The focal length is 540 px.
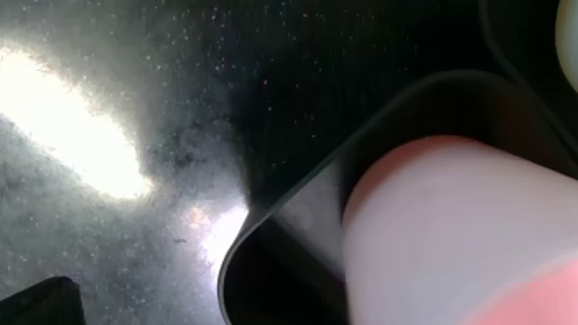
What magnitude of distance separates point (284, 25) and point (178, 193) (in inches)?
2.31

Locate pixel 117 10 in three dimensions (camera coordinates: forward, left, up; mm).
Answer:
(146, 46, 41)

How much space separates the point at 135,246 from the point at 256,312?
0.043 meters

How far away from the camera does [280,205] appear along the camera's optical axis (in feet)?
0.521

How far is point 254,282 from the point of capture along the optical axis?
168mm

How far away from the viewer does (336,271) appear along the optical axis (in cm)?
17.0

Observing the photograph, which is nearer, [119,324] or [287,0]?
[287,0]

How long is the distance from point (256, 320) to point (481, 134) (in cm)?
9.1

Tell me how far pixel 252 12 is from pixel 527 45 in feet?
0.268

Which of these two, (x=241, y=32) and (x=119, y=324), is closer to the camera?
(x=241, y=32)

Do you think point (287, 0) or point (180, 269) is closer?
point (287, 0)

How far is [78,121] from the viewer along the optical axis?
15.4 cm

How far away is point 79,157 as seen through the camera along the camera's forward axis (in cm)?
15.7

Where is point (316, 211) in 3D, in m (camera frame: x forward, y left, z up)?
(0.164, -0.009, -0.015)

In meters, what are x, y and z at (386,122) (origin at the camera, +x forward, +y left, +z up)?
(0.158, -0.029, 0.012)

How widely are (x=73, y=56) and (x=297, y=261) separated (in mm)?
89

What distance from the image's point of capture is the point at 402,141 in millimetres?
160

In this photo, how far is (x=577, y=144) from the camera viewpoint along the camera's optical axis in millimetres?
166

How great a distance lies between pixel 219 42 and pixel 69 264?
0.082m

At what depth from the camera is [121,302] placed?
0.171m

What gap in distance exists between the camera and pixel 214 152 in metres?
0.159
